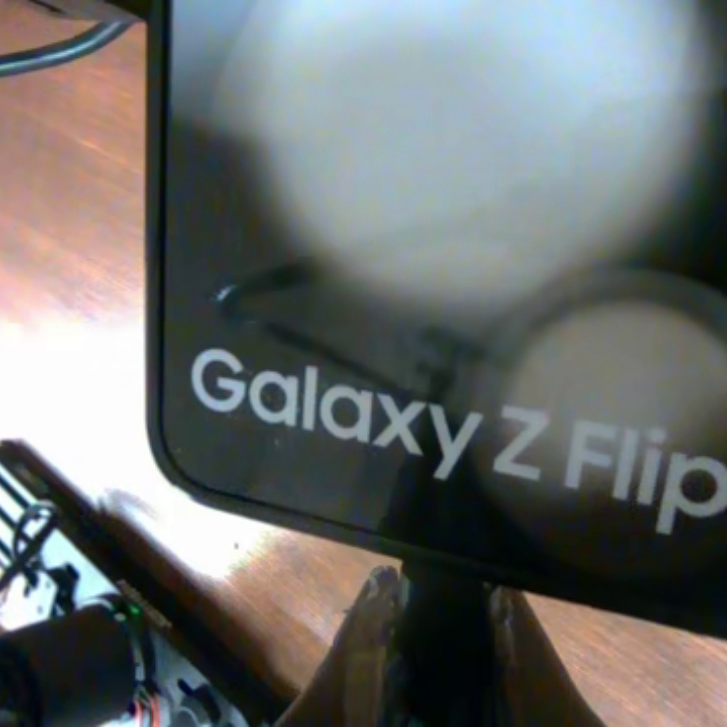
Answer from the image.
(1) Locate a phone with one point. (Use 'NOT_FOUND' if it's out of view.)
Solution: x=564, y=265
